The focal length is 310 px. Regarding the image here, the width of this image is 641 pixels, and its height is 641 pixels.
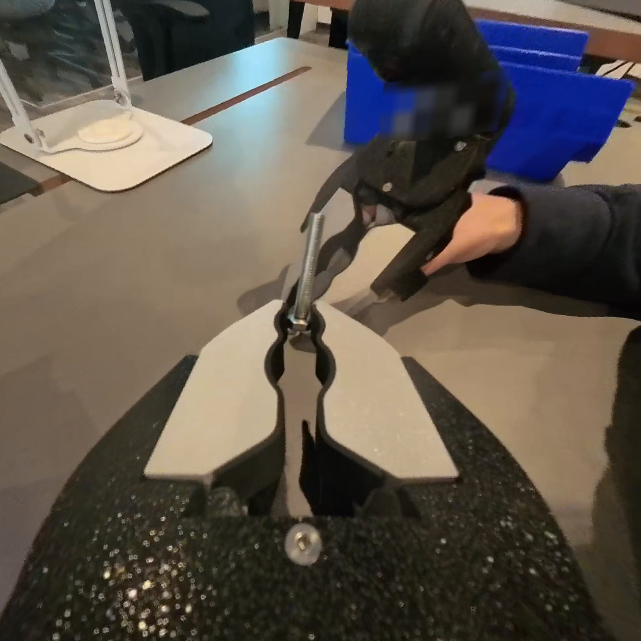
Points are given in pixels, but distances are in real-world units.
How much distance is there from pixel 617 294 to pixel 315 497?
0.942 ft

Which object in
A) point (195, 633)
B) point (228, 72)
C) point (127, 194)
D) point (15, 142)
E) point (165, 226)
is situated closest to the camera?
point (195, 633)

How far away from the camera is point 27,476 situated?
156 mm

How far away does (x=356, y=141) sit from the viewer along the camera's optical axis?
17.01 inches

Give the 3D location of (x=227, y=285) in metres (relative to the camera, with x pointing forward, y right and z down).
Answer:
(0.255, -0.079, -0.029)

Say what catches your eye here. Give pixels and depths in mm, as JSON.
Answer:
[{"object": "white stand", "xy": [108, 143], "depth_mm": 362}, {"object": "blue bin", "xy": [532, 115], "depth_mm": 357}, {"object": "grey worktop", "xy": [88, 277], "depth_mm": 245}, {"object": "long bolt", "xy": [309, 264], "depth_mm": 116}]

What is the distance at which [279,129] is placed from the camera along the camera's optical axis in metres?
0.443

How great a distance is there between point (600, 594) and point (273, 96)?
25.68 inches

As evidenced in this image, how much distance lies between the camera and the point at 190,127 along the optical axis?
416 millimetres

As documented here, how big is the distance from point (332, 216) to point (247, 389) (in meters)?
0.165

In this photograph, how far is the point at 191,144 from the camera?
0.390 meters

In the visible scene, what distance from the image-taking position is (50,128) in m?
0.379

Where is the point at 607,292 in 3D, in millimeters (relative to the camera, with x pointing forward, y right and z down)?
(271, 230, -22)

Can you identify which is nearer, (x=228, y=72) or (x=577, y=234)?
(x=577, y=234)

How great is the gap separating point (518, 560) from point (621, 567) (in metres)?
0.183

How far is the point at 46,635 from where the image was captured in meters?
0.037

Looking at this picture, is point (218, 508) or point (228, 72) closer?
point (218, 508)

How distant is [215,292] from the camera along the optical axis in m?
0.250
